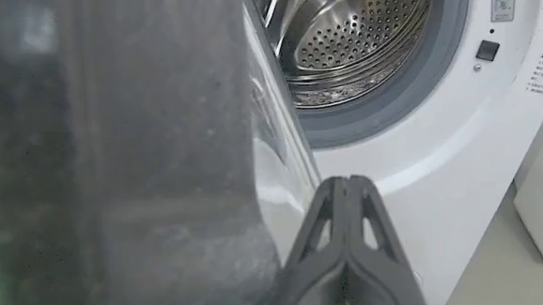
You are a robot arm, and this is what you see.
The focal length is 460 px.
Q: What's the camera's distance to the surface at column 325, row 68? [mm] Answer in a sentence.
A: The distance between the lens and the surface at column 325, row 68 is 911 millimeters.
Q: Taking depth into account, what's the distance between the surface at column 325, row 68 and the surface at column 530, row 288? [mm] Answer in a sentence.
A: The segment joining the surface at column 325, row 68 and the surface at column 530, row 288 has a length of 611 millimeters.
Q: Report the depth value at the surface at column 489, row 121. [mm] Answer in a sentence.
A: The camera is separated from the surface at column 489, row 121 by 524 millimeters.
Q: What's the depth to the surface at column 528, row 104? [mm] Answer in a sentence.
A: The surface at column 528, row 104 has a depth from the camera of 507 millimeters.
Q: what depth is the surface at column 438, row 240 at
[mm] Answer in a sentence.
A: The camera depth at the surface at column 438, row 240 is 635 millimeters.
